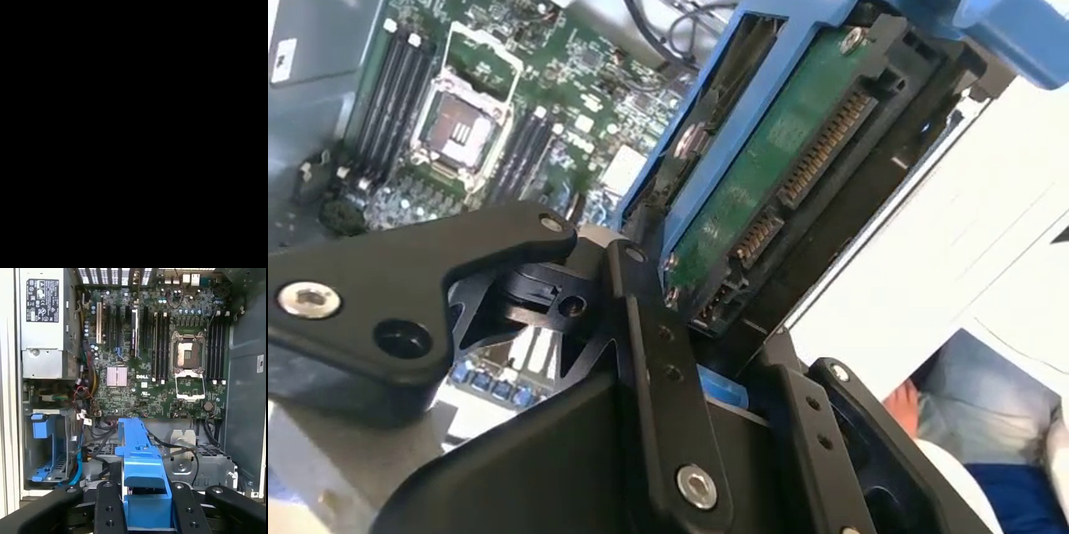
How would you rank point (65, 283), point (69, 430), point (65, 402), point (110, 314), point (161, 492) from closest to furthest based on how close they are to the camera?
1. point (161, 492)
2. point (65, 283)
3. point (69, 430)
4. point (65, 402)
5. point (110, 314)

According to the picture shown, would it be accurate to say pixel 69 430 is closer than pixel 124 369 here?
Yes

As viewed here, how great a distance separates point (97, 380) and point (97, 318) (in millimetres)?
144

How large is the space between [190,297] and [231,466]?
35.4cm

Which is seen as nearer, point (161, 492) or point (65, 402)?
point (161, 492)

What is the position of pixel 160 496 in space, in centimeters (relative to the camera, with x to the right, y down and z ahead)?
(1.2, 4.5, 10.3)

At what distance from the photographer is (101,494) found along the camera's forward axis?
0.101m

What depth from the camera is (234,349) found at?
1.620 feet

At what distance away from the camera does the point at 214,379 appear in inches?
19.98

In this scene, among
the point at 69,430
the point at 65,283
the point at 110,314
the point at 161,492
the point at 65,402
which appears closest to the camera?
the point at 161,492

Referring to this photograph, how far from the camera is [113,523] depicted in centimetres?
8.0

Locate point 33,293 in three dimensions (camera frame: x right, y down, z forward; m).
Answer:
(-0.154, -0.167, 0.330)

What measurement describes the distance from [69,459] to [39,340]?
0.683 feet

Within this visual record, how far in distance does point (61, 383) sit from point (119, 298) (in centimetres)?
22.7

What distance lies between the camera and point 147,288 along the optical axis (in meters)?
0.488

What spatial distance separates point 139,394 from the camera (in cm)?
50.6

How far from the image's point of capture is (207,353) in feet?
1.663

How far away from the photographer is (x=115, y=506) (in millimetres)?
91

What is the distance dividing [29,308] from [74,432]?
233 millimetres

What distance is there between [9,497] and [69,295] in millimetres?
499

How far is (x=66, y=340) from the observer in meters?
0.362

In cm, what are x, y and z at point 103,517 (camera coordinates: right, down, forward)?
(-1.2, 4.5, 8.4)
